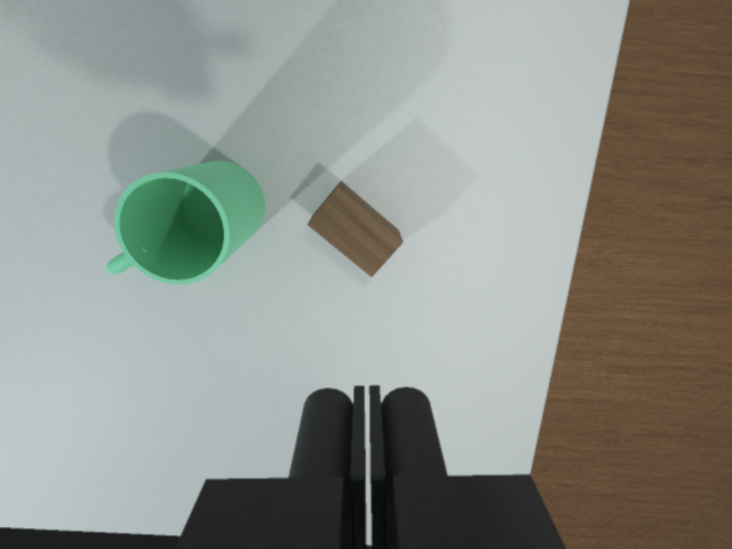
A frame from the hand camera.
Could you estimate how far the mug located at (185, 221) is from the camera? (Unit: inches) A rough figure will do. -> The depth is 14 in.
How far is it from the mug located at (185, 221) over to the block located at (356, 229)? (Unit: inches) A rough figure will do. -> The distance is about 5 in.
Quick one: depth of the block located at (356, 229)? (Unit: inches) A rough figure will do. -> Looks like 13 in.
Which one is less deep in the scene, the point at (722, 261) or the point at (50, 502)? -> The point at (50, 502) is the nearer one.
Looking at this photo, what's the depth of the point at (654, 361)? (Unit: inches) A rough figure will do. -> About 43 in.
please estimate depth for the point at (380, 265)
(Unit: inches) A rough figure will do. -> About 13 in.
how far away is the point at (603, 53) from the camera in this shot
(Unit: inches) A rough figure will do. -> It's roughly 13 in from the lens.
The point at (492, 414): less than 23 in from camera? -> Yes
